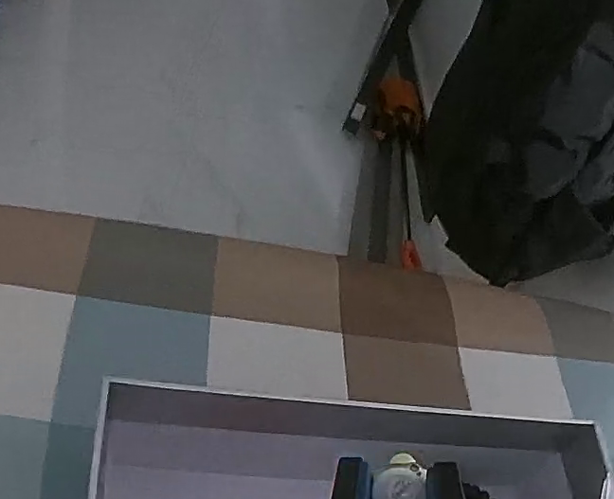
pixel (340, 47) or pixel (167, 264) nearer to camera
pixel (167, 264)
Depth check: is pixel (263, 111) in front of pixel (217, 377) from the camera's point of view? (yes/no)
no
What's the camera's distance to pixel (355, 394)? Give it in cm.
25.8 centimeters
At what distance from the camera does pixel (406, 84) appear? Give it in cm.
119.6 centimeters
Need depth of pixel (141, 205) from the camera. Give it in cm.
88.7 centimeters
